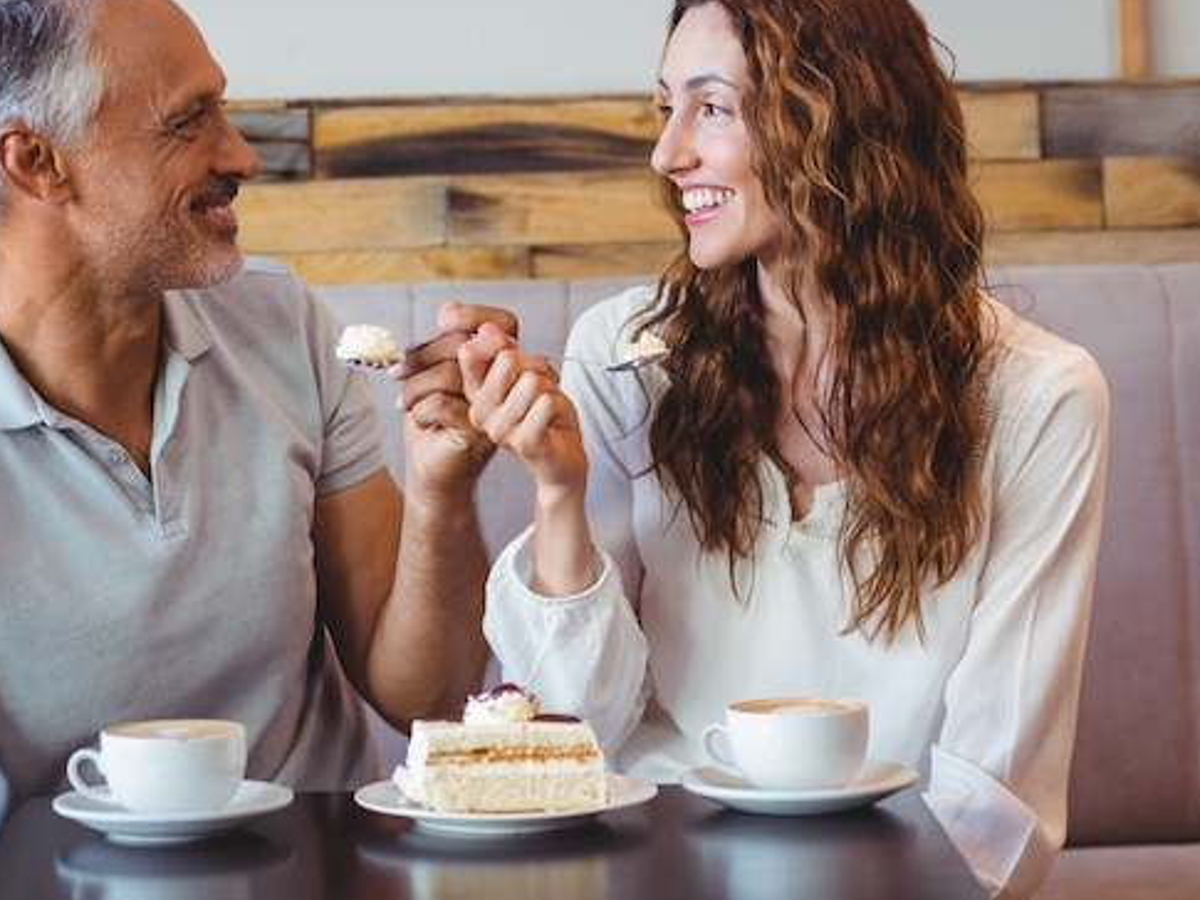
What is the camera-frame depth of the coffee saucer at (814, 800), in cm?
129.3
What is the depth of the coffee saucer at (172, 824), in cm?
130.7
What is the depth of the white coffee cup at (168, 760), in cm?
130.3
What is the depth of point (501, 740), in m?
1.309
